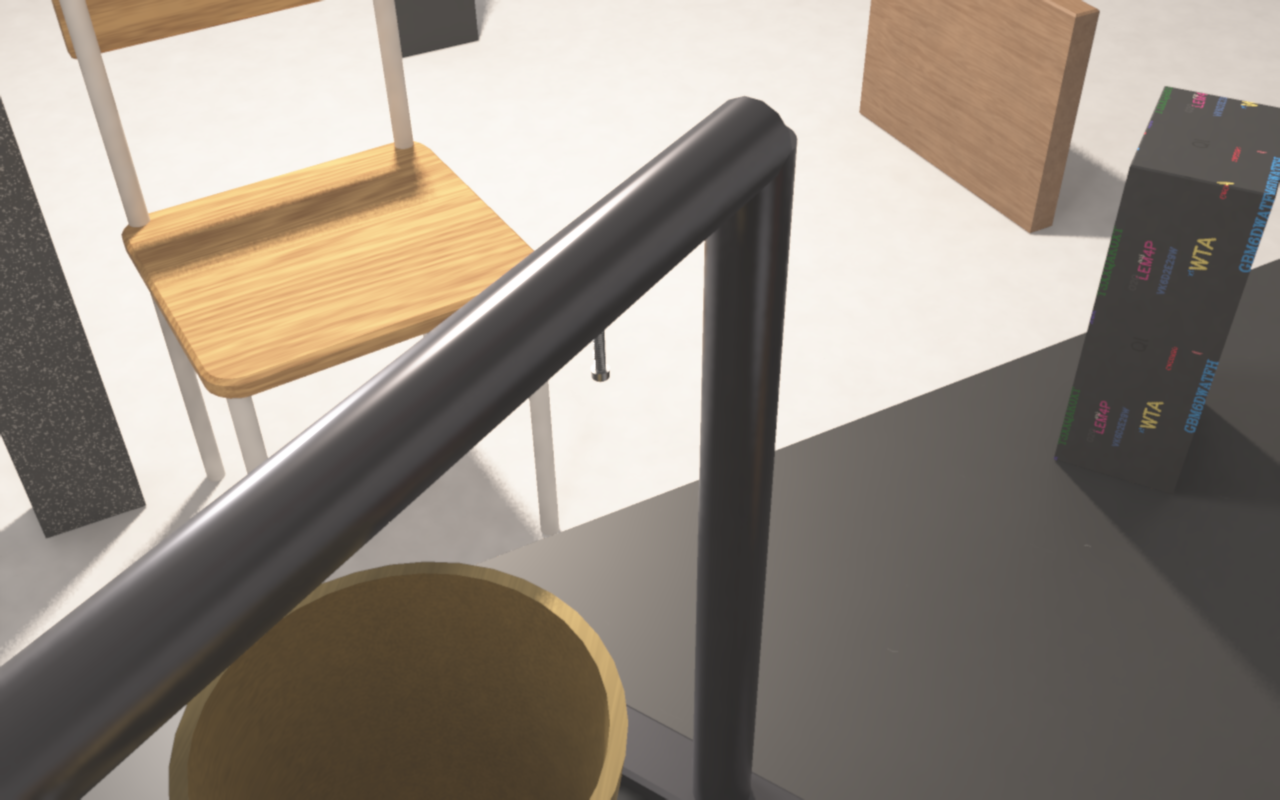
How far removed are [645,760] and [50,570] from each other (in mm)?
1576

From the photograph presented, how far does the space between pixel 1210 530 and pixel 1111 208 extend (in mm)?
2076

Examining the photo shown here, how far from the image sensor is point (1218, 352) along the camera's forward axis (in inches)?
24.14

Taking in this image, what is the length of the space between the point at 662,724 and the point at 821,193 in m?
2.181

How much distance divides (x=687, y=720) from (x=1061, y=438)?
26.0 cm

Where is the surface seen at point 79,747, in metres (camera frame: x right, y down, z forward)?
(-0.083, 0.051, 0.192)

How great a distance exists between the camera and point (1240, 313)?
0.793 m

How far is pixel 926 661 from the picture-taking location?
0.592m

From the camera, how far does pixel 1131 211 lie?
0.592 m

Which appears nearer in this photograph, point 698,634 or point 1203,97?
point 698,634

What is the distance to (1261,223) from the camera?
0.568m

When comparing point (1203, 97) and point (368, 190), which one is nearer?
point (1203, 97)

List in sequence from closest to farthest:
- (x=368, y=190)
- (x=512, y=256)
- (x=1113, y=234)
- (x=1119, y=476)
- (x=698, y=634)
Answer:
(x=698, y=634), (x=1113, y=234), (x=1119, y=476), (x=512, y=256), (x=368, y=190)

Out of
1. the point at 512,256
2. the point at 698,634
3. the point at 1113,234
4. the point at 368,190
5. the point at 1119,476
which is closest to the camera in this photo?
the point at 698,634

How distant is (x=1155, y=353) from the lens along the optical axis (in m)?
0.629

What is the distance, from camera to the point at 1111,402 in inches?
25.84

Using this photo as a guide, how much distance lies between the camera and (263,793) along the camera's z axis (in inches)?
9.43

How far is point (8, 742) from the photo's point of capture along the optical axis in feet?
0.611

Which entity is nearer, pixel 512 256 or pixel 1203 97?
pixel 1203 97

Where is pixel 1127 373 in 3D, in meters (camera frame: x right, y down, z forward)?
(0.241, -0.013, 0.642)

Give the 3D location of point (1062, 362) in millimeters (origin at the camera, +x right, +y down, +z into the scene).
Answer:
(246, -22, 758)

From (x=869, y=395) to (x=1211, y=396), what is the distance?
1410 mm

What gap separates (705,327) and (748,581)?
0.102 m
